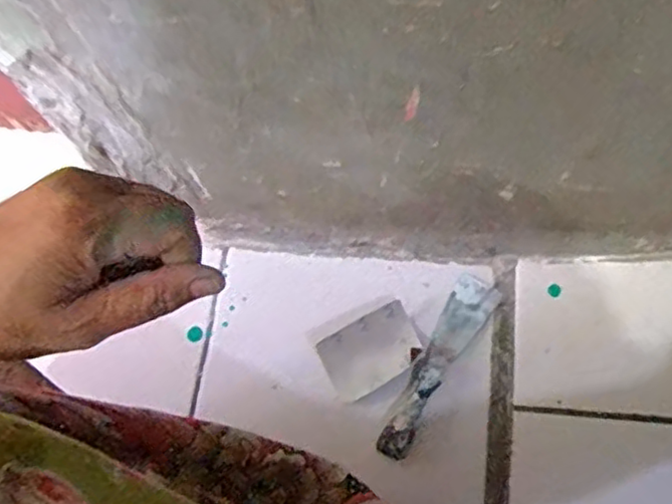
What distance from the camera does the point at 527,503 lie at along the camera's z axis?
601 mm

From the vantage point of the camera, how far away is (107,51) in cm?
46.7

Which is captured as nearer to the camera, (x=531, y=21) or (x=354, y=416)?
(x=531, y=21)

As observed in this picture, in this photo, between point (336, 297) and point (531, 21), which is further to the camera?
point (336, 297)

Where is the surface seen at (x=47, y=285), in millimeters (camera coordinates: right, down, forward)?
(-112, 13, 270)

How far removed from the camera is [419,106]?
18.69 inches

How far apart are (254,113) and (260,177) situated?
11.0cm

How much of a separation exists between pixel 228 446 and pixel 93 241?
0.838 ft

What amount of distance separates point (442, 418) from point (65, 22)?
469 millimetres

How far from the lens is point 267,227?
0.719m

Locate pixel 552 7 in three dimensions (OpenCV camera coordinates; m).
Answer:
(0.124, -0.140, 0.362)

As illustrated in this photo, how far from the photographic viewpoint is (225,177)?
62.8cm

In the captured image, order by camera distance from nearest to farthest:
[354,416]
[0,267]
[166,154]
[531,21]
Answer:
[0,267]
[531,21]
[166,154]
[354,416]

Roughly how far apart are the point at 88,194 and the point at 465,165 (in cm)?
34.4

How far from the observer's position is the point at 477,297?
691mm

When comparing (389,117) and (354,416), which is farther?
(354,416)

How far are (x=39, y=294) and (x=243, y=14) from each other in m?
0.227

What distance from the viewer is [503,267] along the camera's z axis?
0.701m

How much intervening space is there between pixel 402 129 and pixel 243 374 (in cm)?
33.1

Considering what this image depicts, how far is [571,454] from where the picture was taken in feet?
2.005

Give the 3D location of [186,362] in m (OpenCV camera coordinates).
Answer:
(-0.157, 0.118, 0.716)

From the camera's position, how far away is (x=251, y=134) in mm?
547

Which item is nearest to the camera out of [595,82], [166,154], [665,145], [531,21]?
[531,21]
